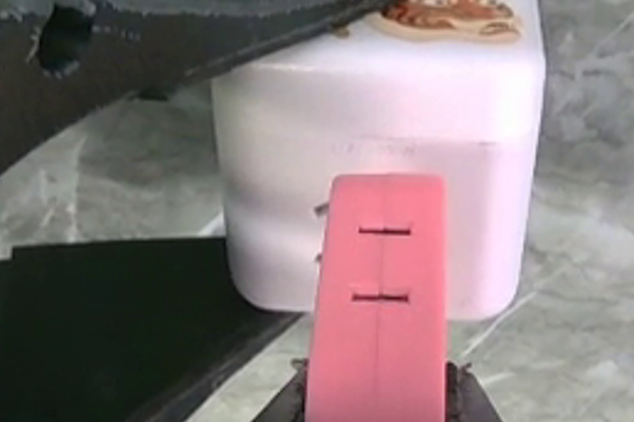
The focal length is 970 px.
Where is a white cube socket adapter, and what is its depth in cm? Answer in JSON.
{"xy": [428, 84], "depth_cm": 15.8}
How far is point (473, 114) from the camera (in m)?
0.160
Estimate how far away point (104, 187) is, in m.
0.243
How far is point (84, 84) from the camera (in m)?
0.117
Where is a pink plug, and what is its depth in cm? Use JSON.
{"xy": [379, 329], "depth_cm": 13.3}
